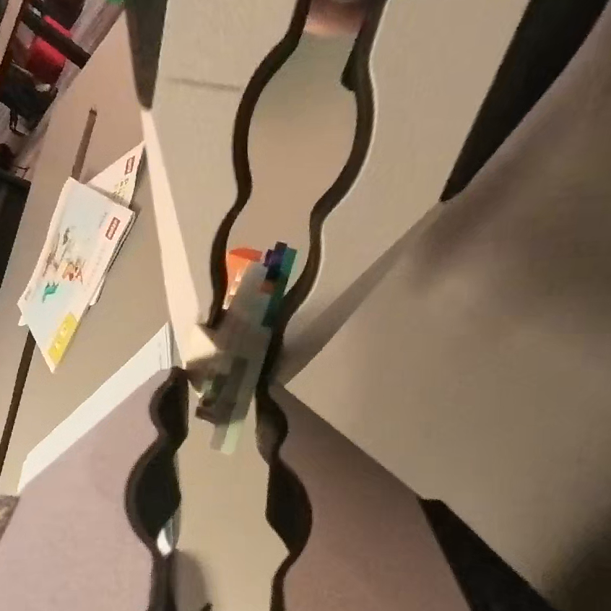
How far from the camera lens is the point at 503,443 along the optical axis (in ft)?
0.494

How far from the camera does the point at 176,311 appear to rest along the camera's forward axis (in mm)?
147

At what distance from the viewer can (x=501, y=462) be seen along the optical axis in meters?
0.148

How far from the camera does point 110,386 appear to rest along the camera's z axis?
324mm

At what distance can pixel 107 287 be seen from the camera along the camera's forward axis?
0.397 meters

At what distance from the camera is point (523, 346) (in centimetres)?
16.2

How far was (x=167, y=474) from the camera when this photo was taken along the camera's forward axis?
10.2cm

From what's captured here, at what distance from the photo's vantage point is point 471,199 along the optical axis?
201 mm
